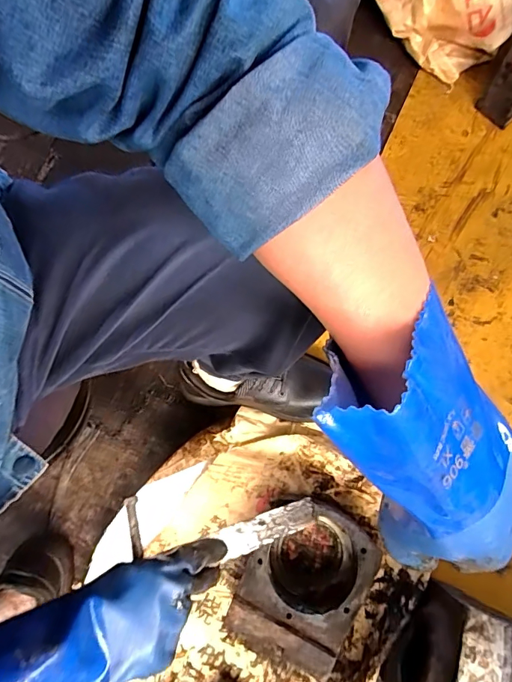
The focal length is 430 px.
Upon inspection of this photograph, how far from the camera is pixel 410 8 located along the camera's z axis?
0.74m

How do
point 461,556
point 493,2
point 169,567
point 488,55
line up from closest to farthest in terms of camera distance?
point 461,556
point 169,567
point 493,2
point 488,55

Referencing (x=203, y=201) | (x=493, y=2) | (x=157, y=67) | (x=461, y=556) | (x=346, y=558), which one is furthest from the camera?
(x=493, y=2)

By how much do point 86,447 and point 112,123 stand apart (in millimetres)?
587

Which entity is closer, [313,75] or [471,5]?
[313,75]

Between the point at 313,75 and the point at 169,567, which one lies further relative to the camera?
the point at 169,567

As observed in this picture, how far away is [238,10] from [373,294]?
0.13 m

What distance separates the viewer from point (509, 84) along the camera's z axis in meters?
0.67

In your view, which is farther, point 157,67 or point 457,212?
point 457,212

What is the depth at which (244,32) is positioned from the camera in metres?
0.17

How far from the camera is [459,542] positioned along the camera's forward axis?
22.8 cm

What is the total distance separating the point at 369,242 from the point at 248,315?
10.8cm

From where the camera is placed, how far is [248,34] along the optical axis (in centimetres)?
17.0

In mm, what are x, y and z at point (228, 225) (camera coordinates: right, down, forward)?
(-13, -57, 211)

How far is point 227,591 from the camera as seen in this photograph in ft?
2.02

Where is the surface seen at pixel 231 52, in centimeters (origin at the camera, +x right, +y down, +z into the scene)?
(-0.9, -11.5, 17.0)

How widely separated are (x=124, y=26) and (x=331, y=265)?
0.12 m

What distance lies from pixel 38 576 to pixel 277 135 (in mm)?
614

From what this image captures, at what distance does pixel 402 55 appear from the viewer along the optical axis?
0.81 m

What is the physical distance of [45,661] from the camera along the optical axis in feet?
1.10

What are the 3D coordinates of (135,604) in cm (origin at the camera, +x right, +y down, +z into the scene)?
(-10.6, 23.5, 39.3)

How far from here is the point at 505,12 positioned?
2.198 ft
